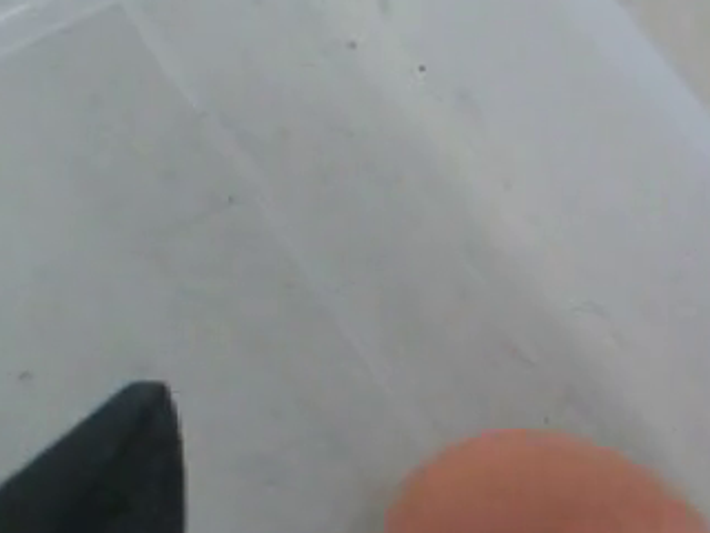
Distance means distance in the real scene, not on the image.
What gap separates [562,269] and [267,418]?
0.059 meters

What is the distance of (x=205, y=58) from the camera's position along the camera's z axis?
20.8cm

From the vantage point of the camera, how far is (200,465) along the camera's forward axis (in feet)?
0.598

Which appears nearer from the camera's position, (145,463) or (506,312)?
(145,463)

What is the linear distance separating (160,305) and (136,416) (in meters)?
0.082

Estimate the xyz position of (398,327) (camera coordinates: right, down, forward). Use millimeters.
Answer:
(8, 11, 193)

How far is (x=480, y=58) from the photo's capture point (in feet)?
0.698

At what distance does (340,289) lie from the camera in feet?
0.637

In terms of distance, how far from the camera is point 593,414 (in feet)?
0.625

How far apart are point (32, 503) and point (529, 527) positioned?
6.8cm

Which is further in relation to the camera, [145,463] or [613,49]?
[613,49]

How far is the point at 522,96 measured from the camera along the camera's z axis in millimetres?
211

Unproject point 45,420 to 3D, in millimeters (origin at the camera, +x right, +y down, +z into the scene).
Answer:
(-48, 24, 183)

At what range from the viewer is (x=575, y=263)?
200mm

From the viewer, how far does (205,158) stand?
201mm

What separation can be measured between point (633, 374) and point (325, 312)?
5.6 cm

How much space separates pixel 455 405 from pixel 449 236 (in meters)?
0.031

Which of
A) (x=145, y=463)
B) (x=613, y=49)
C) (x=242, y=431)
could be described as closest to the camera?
(x=145, y=463)

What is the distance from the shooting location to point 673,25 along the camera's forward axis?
0.219m

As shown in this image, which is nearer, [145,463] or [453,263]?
[145,463]

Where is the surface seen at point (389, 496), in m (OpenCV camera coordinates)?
(0.006, 0.037, 0.183)

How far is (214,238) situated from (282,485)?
0.144 ft

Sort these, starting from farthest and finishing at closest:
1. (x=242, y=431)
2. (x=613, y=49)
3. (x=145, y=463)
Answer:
(x=613, y=49), (x=242, y=431), (x=145, y=463)
